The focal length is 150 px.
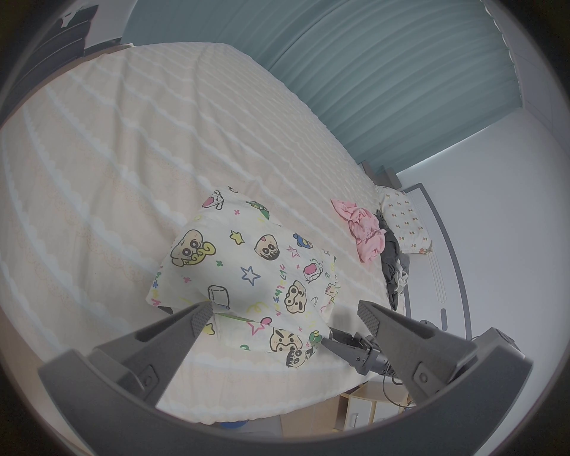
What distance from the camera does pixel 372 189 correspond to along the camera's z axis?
1171 millimetres

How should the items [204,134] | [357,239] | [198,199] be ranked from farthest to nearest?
[357,239]
[204,134]
[198,199]

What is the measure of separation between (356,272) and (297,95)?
140.4 cm

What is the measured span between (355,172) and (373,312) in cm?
113.2

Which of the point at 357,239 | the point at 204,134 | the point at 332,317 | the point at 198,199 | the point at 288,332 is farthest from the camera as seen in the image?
the point at 357,239

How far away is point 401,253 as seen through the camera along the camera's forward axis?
797 millimetres

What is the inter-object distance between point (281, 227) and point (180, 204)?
16.7 cm

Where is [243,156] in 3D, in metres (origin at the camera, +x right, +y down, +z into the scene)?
(-0.091, -0.158, 0.316)

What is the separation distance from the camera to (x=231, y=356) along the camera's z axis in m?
0.161

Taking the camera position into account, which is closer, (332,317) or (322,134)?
(332,317)

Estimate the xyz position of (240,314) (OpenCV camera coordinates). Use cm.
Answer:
(-5.1, 10.0, 16.1)

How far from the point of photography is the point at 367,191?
1.038 metres

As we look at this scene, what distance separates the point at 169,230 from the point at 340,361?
43.9 cm

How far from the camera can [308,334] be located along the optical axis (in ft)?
0.701

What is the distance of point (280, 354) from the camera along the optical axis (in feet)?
0.604

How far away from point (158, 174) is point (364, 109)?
5.160 feet

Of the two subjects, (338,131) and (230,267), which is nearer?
(230,267)

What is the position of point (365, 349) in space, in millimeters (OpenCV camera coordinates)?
(144, 219, 213)

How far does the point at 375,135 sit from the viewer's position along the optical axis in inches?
48.29

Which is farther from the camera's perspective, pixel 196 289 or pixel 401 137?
pixel 401 137

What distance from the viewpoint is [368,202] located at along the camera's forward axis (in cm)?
93.8

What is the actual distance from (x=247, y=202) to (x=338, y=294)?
0.317 meters

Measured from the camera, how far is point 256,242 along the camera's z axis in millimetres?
219
